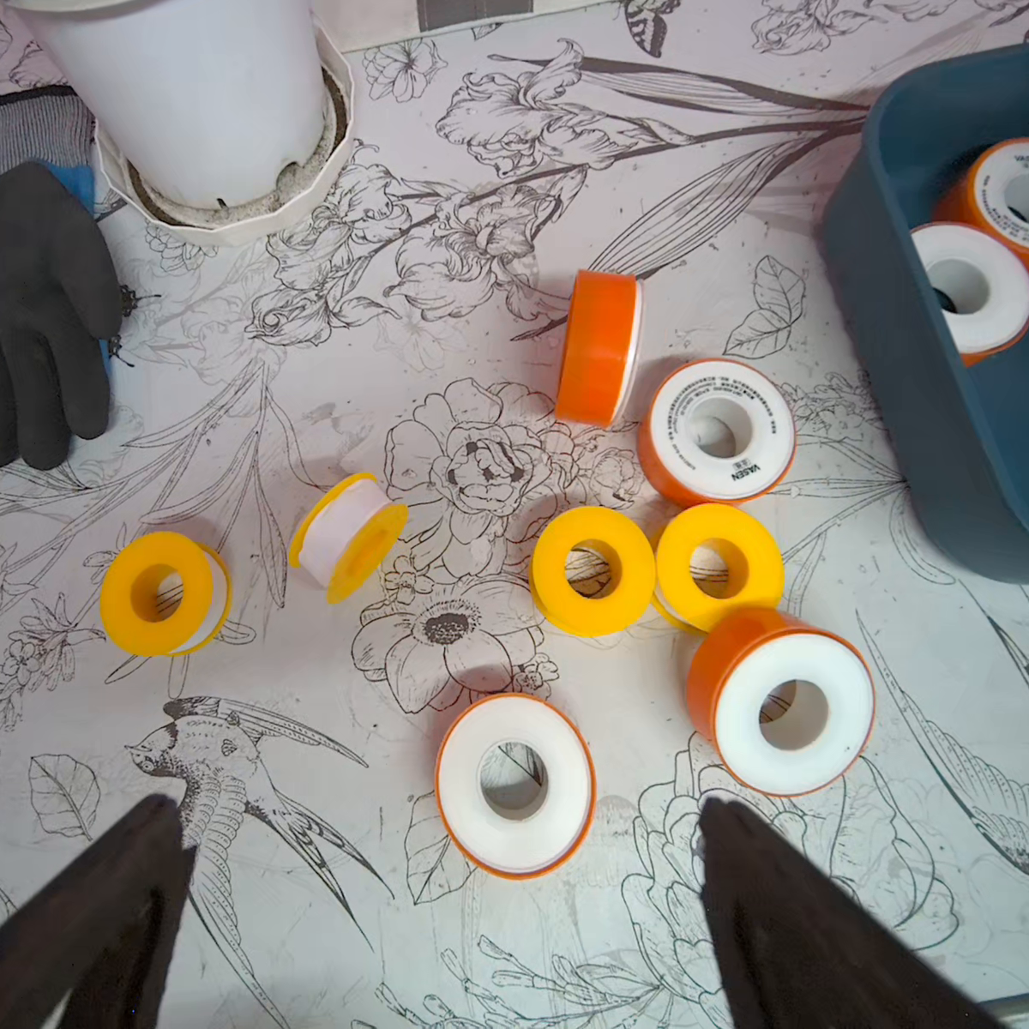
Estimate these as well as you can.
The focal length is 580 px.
With pixel x increasing to the right, is the printed roll at (715, 437)'s x-coordinate minus the image centre's x negative or positive?
positive
If this shot were displayed unmirrored, unlike a selfie preview, is the sealing tape roll at (520, 838) on the right or left of the printed roll at (715, 437)?
left
